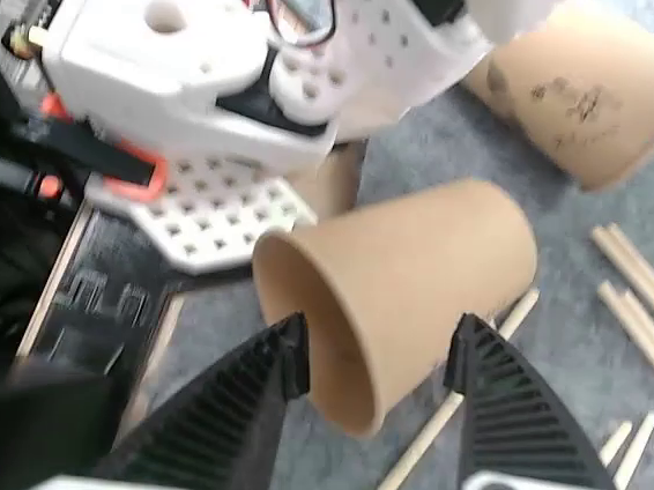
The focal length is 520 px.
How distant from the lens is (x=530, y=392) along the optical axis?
99mm

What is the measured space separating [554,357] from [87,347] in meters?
0.203

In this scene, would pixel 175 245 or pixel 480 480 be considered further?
pixel 175 245

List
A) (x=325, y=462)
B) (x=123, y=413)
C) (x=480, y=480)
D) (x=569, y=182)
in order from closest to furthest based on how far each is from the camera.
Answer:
(x=480, y=480), (x=123, y=413), (x=325, y=462), (x=569, y=182)

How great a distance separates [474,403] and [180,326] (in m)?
0.128

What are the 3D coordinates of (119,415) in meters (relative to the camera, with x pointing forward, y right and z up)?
(0.185, -0.072, -0.059)

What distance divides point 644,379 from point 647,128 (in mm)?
133

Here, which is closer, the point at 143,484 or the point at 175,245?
the point at 143,484

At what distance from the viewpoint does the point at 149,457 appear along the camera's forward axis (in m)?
0.084

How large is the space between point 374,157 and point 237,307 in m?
0.089

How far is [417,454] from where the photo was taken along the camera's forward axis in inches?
8.69

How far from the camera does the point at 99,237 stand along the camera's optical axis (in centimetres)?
19.0

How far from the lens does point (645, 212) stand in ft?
0.928

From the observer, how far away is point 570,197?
26.5 centimetres

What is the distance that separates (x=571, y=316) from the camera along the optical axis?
25.6cm

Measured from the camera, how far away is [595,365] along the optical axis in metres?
0.256

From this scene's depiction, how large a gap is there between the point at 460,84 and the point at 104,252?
176 mm

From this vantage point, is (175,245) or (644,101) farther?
(644,101)

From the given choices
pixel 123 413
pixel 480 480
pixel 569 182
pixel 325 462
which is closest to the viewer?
pixel 480 480

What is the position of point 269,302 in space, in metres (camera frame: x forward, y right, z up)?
(0.197, -0.022, -0.022)

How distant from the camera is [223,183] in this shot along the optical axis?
0.199m

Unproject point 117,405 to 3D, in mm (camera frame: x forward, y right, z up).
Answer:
(184, -73, -56)

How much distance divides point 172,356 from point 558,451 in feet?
0.474
